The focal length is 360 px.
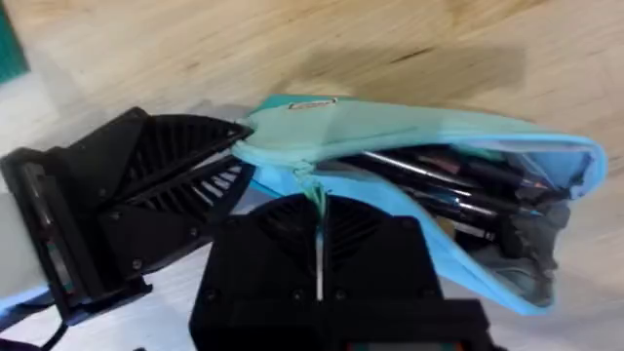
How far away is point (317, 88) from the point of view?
0.925 feet

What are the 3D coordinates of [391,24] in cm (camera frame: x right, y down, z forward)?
(5.7, -11.0, 27.0)

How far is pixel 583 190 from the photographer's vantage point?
0.728ft

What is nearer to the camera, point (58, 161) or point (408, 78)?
point (58, 161)

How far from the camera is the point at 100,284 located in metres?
0.18

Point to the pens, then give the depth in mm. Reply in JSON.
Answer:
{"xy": [458, 190], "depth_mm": 239}

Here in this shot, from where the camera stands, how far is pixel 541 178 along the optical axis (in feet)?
0.74

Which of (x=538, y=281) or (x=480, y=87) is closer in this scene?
(x=538, y=281)

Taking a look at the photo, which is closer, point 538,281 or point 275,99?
point 538,281

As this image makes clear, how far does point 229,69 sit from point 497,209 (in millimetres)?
225

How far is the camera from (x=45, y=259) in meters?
0.18

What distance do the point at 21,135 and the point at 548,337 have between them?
0.48 metres

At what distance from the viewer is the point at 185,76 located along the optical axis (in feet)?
0.96

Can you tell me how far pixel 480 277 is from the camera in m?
0.20

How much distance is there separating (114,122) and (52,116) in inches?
6.29

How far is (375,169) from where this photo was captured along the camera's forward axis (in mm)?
246

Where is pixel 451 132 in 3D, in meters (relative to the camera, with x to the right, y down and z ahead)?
(0.075, -0.021, 0.198)

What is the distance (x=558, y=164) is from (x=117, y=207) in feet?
0.85
